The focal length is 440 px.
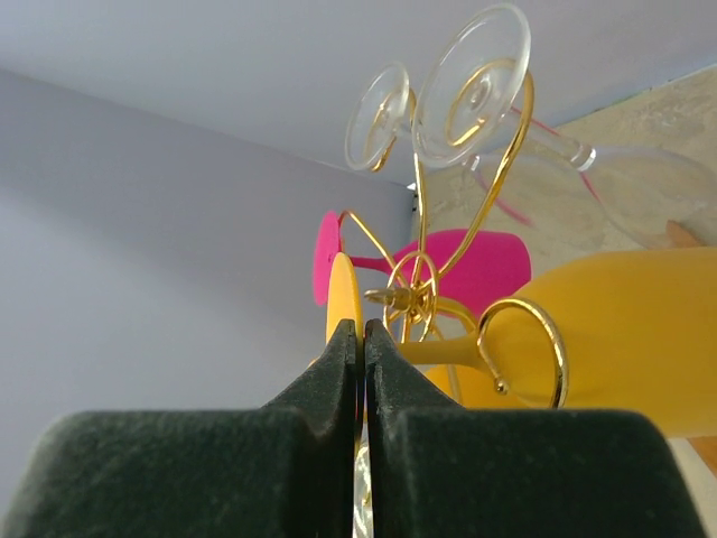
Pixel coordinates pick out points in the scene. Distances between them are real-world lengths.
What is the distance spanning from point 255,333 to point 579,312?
2.413ft

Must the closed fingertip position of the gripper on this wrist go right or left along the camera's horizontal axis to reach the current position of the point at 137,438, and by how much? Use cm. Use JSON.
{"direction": "left", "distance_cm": 1.7}

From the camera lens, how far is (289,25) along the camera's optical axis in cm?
48.6

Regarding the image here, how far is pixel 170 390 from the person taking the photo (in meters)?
0.77

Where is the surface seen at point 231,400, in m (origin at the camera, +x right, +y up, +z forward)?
(-0.248, -0.231, 0.806)

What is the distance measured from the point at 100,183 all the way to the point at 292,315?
405mm

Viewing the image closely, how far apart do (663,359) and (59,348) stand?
82.0cm

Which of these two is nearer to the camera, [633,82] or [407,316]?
[407,316]

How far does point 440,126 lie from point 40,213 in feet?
2.44

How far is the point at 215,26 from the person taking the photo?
50.4 cm

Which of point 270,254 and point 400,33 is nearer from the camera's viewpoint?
point 400,33

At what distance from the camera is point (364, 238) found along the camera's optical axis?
92.9 centimetres

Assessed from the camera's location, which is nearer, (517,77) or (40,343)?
(517,77)

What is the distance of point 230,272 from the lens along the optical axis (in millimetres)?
815

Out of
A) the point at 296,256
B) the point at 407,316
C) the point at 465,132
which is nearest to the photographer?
the point at 465,132

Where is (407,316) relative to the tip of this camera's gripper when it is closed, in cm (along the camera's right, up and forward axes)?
(2.4, -0.8, 9.8)

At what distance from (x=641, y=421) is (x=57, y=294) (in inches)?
33.44

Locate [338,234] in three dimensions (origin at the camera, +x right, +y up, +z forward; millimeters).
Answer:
(-20, 30, 331)

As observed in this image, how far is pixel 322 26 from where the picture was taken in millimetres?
480

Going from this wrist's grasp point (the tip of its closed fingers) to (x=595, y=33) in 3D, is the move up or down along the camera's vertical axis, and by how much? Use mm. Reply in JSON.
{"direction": "up", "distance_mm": 255}

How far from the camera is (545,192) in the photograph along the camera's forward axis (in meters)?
0.59

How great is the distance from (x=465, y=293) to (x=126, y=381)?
0.64 m

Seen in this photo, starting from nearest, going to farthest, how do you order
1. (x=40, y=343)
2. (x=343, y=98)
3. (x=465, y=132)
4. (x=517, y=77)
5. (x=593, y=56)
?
(x=517, y=77) → (x=465, y=132) → (x=593, y=56) → (x=343, y=98) → (x=40, y=343)

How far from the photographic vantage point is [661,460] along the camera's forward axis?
0.03 meters

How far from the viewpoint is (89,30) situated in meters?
0.55

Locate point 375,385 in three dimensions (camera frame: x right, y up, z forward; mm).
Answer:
(2, -22, 89)

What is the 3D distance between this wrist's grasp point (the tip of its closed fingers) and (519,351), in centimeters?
6.0
